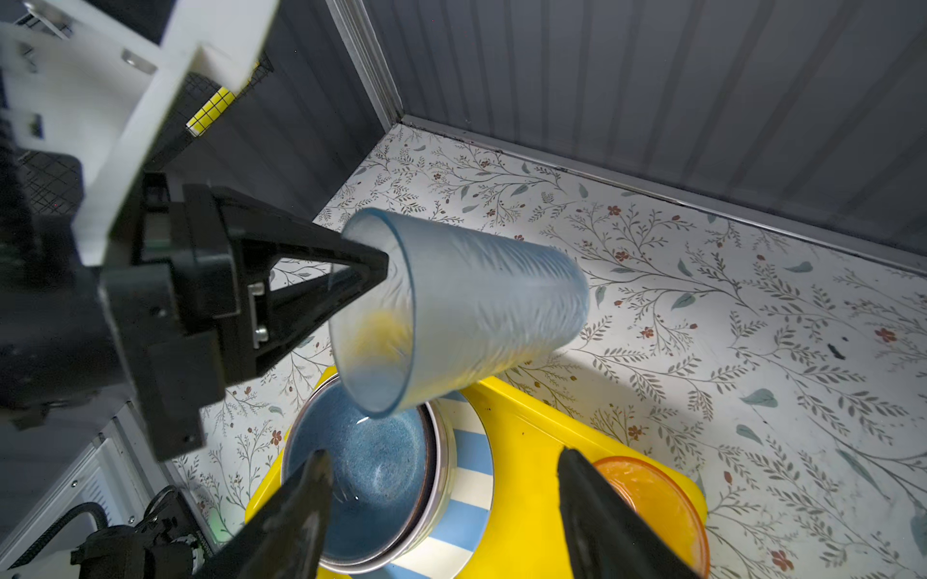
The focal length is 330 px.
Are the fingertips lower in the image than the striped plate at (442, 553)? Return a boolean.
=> False.
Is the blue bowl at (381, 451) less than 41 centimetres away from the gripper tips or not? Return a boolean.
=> True
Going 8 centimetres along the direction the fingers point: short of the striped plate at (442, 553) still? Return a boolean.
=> True
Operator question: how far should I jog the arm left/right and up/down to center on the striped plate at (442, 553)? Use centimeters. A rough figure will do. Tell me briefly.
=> About 0 centimetres to the left and 28 centimetres down.
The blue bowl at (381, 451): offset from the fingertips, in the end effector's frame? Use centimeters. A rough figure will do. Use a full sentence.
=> Go 6 centimetres to the left, 20 centimetres down and 16 centimetres forward.
